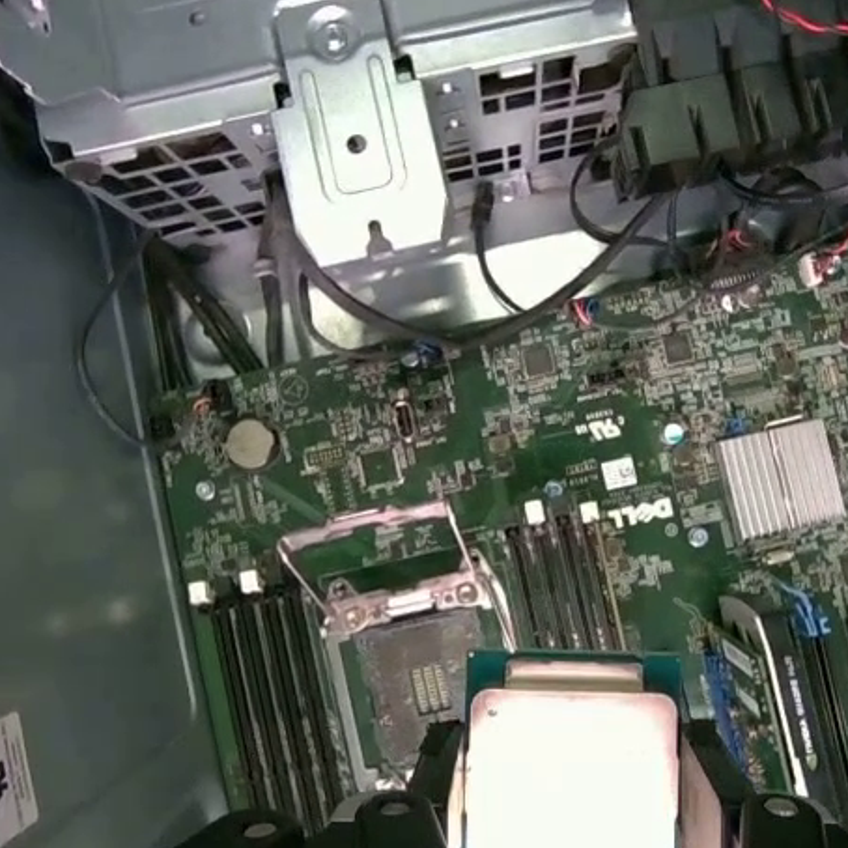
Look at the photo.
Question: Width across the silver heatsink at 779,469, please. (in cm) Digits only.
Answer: 4.4

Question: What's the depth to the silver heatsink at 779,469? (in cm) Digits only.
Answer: 30.1

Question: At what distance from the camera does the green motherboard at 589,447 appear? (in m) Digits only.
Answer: 0.308

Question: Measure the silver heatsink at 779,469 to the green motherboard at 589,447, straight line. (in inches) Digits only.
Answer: 3.1

